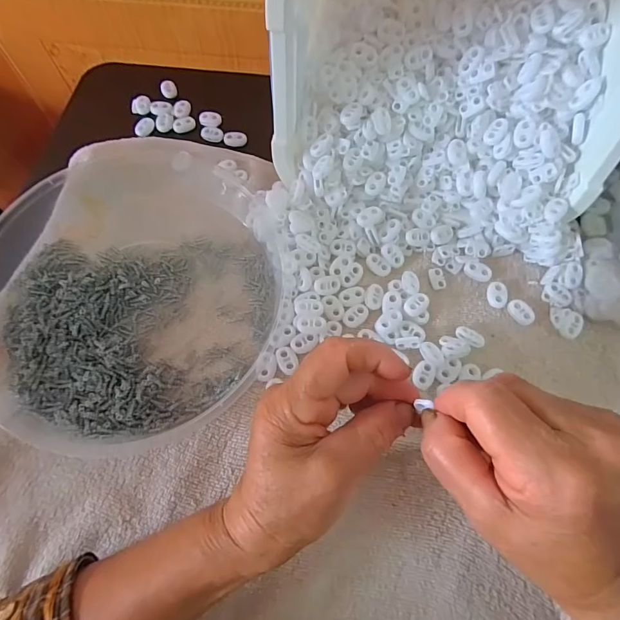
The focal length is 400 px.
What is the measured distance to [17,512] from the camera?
267 mm

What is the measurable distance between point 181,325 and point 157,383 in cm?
4.9

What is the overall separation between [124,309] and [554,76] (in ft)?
1.22

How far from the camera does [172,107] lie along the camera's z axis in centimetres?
41.7

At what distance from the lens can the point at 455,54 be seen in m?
0.32

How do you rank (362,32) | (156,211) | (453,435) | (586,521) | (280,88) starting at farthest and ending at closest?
(156,211) > (362,32) > (280,88) > (453,435) > (586,521)

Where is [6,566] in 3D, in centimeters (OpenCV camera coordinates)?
(-19.2, 16.2, 25.6)

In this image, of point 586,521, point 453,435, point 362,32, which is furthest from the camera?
point 362,32

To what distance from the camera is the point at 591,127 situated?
0.30m

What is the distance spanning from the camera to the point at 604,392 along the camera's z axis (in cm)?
29.4

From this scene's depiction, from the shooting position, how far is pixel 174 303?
12.75 inches

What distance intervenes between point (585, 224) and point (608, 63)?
0.391 feet

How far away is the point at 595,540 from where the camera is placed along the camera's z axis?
0.15 m

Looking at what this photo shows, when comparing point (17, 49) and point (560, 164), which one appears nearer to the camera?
point (560, 164)

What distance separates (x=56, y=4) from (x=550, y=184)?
0.51 meters

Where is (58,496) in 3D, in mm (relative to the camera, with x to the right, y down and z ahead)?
(-170, 126, 273)

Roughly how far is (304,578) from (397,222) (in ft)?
0.87

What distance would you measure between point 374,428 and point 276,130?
23.6cm

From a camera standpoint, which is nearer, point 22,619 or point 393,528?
point 22,619

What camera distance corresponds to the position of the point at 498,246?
339 millimetres

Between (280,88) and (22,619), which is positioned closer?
(22,619)

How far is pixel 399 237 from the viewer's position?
34.1 cm

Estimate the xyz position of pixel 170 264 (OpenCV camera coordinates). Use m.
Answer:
(-0.115, -0.038, 0.334)
